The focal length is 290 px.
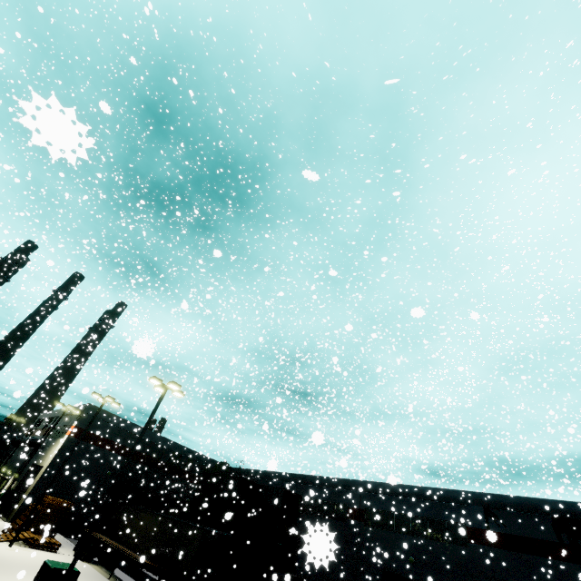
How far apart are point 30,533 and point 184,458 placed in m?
19.6

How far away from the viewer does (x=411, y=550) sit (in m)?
24.5

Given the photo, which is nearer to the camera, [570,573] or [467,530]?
[570,573]

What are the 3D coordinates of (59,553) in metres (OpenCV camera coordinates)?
(-17.91, 20.37, 22.52)

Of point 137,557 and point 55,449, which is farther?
point 55,449

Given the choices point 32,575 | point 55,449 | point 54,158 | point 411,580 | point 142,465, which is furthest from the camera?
point 142,465

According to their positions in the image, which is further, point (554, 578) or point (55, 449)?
point (55, 449)

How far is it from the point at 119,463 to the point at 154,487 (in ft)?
17.8

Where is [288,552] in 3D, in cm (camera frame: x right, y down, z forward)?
(-18, 2131, 2364)

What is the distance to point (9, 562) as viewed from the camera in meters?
15.8

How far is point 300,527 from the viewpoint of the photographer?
1243 inches

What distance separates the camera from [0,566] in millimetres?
14852

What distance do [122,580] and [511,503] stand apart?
92.8 feet

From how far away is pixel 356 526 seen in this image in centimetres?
2802

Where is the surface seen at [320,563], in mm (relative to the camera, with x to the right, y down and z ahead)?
(140, 1296, 1380)

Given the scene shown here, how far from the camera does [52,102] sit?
32.9 inches

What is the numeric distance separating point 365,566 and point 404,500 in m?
6.48

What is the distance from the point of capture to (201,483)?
97.7 feet

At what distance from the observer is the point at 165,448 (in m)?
37.6

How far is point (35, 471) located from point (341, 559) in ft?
110

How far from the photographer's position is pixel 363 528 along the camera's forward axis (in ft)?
90.9

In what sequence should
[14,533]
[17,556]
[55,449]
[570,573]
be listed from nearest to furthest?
[17,556] < [570,573] < [14,533] < [55,449]

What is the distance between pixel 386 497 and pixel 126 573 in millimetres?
22825
